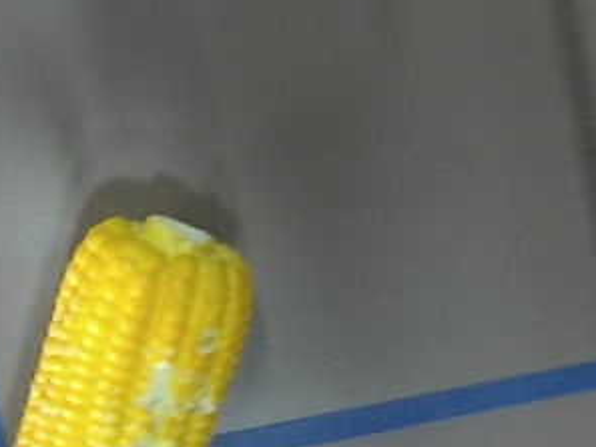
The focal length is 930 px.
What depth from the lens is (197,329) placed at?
23.9 cm

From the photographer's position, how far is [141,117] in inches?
10.59

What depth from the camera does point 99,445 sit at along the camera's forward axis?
240 millimetres

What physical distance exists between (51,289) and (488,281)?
135 millimetres

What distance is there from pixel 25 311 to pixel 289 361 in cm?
8.3

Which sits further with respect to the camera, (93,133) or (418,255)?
(418,255)

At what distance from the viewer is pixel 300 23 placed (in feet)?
0.883

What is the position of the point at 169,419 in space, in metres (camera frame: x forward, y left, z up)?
(0.243, 0.033, -0.051)

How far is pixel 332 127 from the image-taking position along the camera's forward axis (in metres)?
0.278

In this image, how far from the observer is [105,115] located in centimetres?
26.7

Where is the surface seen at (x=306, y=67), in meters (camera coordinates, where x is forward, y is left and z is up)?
(0.273, -0.002, 0.046)

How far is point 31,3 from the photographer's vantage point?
0.839 feet

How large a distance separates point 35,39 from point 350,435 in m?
0.157

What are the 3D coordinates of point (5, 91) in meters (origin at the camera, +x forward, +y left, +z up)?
(0.261, 0.084, 0.038)

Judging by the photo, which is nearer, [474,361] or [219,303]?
[219,303]

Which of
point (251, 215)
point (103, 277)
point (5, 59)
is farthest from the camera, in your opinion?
point (251, 215)

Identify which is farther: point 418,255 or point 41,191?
point 418,255

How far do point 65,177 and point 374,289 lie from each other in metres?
0.101

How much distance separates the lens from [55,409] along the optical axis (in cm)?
24.4

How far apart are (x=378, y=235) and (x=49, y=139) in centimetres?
10.3

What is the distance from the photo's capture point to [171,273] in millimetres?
238

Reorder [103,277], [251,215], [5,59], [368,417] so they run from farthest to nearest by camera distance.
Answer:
[368,417] → [251,215] → [5,59] → [103,277]

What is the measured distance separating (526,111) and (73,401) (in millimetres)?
157
